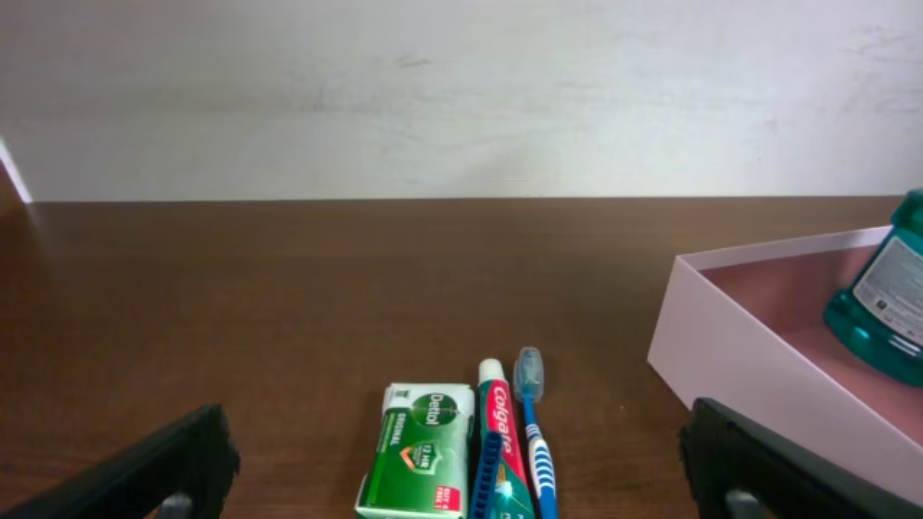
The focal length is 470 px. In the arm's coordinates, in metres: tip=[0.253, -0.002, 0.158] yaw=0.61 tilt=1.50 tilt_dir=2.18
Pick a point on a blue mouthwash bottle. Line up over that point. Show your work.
Blue mouthwash bottle: at (873, 315)
Going straight down, the gripper lands: below the picture
Error right in the picture ≈ 0.289 m
Error up in the picture ≈ 0.201 m
Picture right, in the arm's axes = (cos(yaw), sin(yaw)) = (cos(0.61), sin(0.61)) = (0.820, 0.573)
Picture up, in the arm's axes = (-sin(yaw), cos(yaw)) = (-0.573, 0.820)
Move = error right × picture right + error up × picture up = 0.289 × (0.820, 0.573) + 0.201 × (-0.573, 0.820) = (0.122, 0.330) m
Target = tip + move = (0.253, -0.002) + (0.122, 0.330) = (0.375, 0.328) m
Length of the move = √(0.122² + 0.330²) = 0.352 m
Lined up already (within 0.02 m)? 0.352 ≥ 0.02, so no
